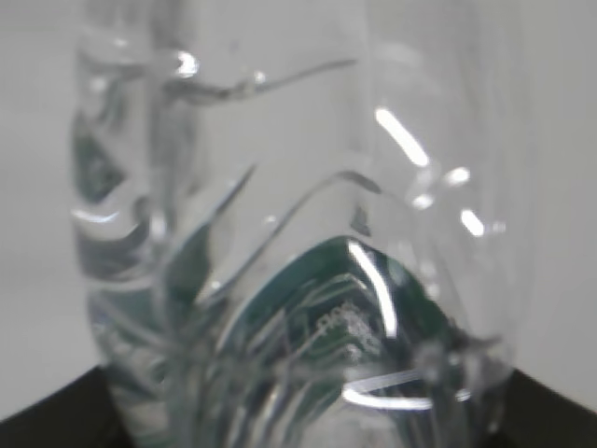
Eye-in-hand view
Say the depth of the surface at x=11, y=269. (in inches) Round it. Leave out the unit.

12

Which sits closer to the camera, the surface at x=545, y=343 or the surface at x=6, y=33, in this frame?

surface at x=6, y=33

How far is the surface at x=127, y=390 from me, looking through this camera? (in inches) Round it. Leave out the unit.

3

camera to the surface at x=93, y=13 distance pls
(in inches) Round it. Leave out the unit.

13

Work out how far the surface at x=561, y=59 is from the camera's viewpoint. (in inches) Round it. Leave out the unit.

14

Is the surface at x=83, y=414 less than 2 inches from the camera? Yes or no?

no

